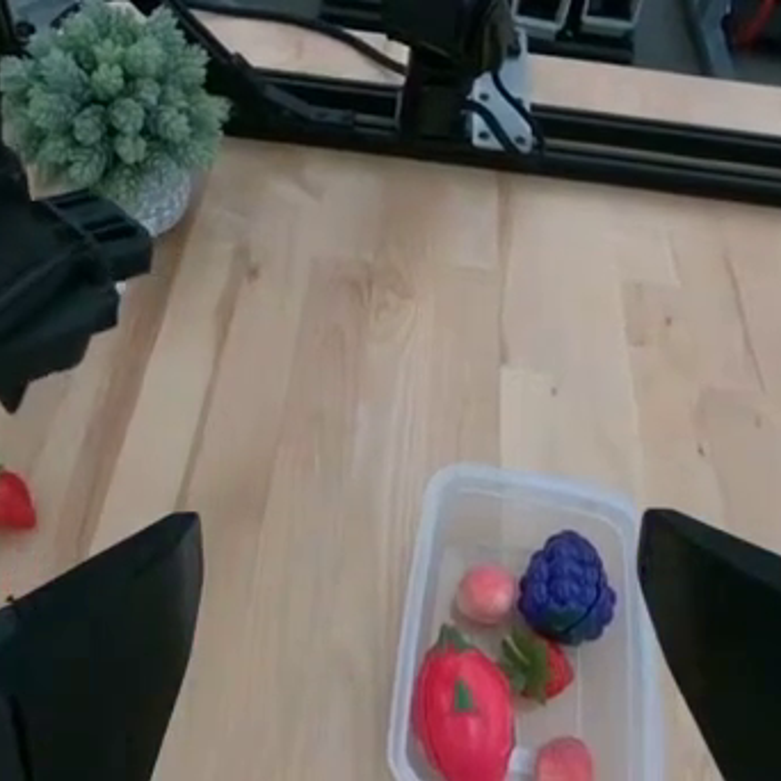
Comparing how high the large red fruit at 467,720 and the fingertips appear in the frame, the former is lower.
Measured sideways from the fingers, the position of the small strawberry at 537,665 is 8.2 cm right.
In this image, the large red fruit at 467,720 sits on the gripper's right.
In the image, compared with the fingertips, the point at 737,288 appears higher.
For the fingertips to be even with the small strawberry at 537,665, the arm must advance 20.2 cm.
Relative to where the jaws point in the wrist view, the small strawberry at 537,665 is 18.7 cm down.
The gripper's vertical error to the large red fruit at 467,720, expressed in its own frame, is 18.9 cm down.
